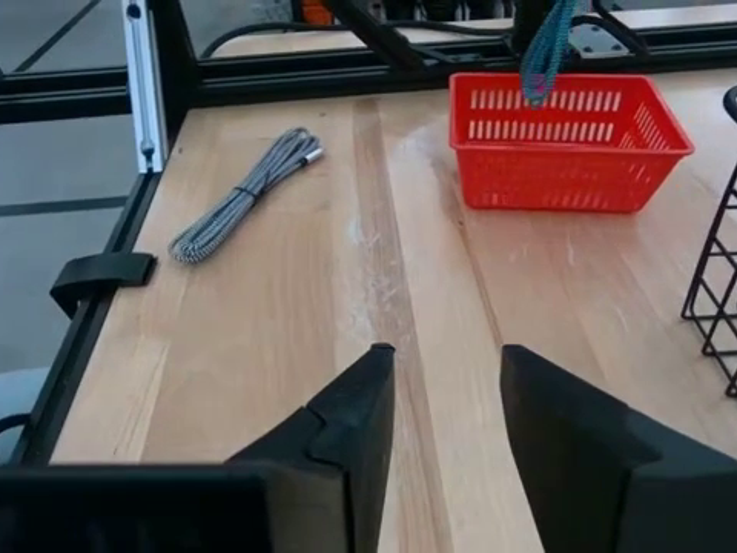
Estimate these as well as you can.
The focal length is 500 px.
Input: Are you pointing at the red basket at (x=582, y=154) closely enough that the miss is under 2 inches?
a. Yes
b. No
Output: b.
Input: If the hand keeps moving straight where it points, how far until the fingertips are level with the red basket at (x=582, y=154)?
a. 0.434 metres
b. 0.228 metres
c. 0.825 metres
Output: b.
